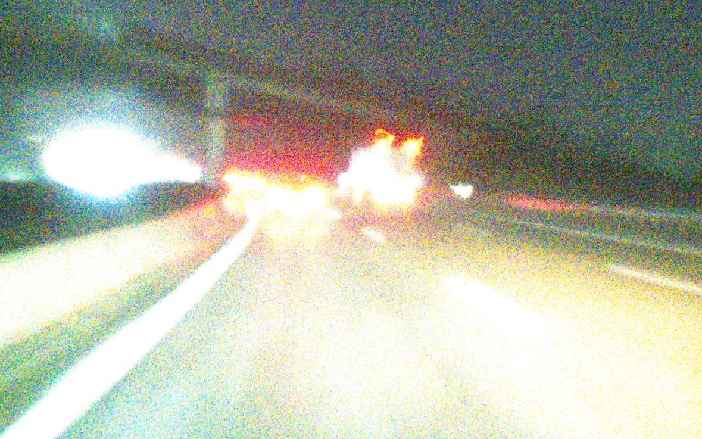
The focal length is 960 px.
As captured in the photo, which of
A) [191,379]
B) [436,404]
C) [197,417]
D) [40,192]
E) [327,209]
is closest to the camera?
[197,417]

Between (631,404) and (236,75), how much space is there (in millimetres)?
50473

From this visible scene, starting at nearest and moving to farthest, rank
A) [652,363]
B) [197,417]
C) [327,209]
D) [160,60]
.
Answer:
[197,417] → [652,363] → [327,209] → [160,60]

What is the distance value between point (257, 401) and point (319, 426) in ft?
2.61

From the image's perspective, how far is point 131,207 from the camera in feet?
62.8

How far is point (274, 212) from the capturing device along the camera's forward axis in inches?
1393

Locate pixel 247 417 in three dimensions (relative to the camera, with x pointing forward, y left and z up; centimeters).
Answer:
(650, 70, -127)

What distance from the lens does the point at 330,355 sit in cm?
888

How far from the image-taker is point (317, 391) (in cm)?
721

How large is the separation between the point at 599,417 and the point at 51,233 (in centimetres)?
775

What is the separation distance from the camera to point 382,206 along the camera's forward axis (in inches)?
2643

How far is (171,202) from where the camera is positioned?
23.1 meters

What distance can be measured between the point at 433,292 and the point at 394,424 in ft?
26.1

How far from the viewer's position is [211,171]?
56.3 m

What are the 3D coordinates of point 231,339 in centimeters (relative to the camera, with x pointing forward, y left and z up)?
(969, 120, -115)

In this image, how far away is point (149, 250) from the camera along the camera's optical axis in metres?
17.6

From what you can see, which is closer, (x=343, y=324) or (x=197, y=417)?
(x=197, y=417)

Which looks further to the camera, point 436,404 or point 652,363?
point 652,363

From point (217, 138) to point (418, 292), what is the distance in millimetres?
43080

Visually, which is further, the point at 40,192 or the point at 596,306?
the point at 40,192

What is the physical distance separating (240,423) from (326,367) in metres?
1.83

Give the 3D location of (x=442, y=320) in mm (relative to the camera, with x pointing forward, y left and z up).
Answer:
(11331, -1075, -1128)

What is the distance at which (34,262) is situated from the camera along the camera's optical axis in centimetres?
1026
